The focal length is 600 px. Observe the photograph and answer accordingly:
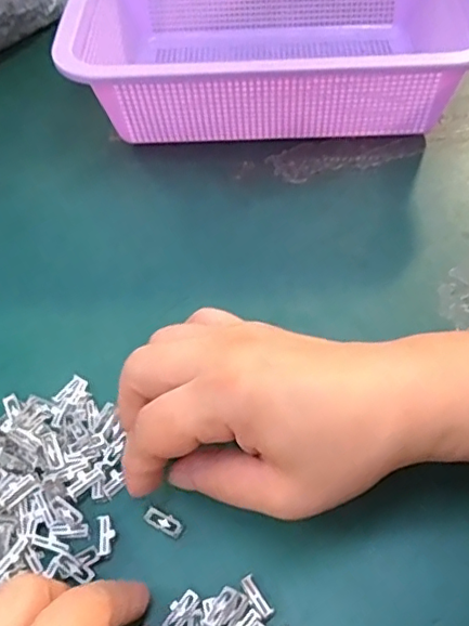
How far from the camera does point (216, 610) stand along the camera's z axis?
0.227 meters

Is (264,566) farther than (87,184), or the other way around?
(87,184)

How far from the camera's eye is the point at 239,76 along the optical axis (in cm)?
34.3

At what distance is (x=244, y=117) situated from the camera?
1.272ft

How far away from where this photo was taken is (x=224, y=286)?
13.17 inches

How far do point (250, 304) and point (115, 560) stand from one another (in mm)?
144

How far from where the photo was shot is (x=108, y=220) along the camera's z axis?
36.7cm

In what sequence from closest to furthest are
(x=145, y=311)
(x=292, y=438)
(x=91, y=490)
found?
(x=292, y=438)
(x=91, y=490)
(x=145, y=311)

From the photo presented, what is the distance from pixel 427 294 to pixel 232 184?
14.1 cm

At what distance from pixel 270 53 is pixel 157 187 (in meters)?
0.184

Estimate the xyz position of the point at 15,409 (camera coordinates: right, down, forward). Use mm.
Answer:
(-103, 46, 287)

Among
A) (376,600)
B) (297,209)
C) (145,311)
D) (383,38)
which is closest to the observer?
(376,600)

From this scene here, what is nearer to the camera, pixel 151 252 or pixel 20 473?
pixel 20 473

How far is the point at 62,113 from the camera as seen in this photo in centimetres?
43.0

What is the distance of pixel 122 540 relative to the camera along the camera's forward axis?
0.827 feet

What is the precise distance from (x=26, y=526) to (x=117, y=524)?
0.037m

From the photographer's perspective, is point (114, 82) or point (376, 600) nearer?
point (376, 600)

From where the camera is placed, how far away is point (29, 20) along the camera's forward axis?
0.486m

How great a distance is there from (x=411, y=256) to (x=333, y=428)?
0.541ft

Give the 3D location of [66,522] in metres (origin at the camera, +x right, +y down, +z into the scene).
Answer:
(-0.070, 0.088, 0.254)

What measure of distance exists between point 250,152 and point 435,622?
0.960 ft

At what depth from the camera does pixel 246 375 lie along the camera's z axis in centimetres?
20.9

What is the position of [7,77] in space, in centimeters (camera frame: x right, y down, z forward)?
(-17.7, -18.3, 46.9)
